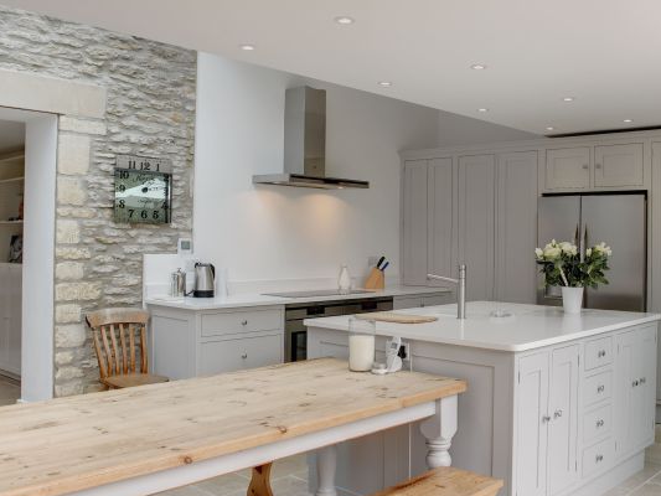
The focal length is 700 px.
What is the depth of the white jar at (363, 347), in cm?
312.1
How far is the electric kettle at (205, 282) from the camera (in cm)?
539.8
